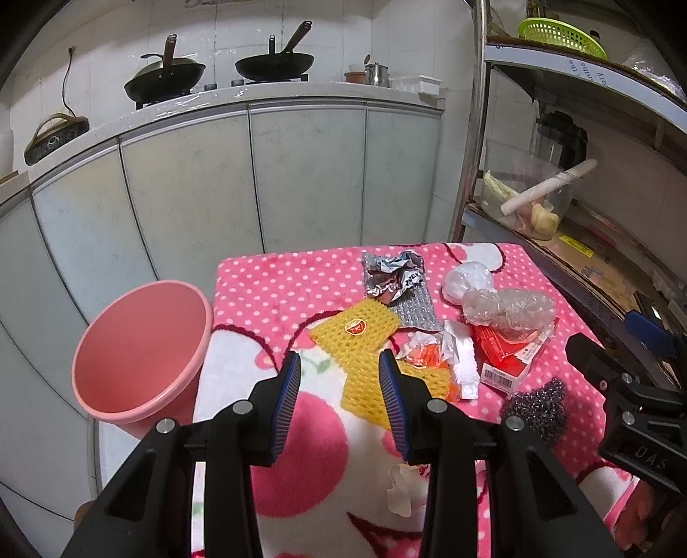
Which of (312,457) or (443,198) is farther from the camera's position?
(443,198)

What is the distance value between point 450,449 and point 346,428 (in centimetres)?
15.6

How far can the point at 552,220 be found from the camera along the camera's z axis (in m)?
0.40

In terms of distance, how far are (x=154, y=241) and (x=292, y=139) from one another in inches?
21.05

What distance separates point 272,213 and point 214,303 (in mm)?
602

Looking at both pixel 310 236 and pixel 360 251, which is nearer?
pixel 360 251

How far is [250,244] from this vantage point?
85.5 cm

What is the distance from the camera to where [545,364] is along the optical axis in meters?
0.23

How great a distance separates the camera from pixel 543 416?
6.14 inches

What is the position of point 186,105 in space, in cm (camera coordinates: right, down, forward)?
(-41.6, -50.0, 48.8)

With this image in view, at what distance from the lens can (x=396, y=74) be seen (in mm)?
954

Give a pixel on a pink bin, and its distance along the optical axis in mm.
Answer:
(138, 348), 330 mm

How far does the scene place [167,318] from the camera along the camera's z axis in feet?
1.14

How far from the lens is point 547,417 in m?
0.15

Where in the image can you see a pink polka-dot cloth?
(266, 283)

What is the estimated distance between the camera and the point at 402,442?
0.07 meters

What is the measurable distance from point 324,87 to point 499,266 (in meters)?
0.71

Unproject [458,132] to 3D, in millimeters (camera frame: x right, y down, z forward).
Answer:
(469, -637, 850)
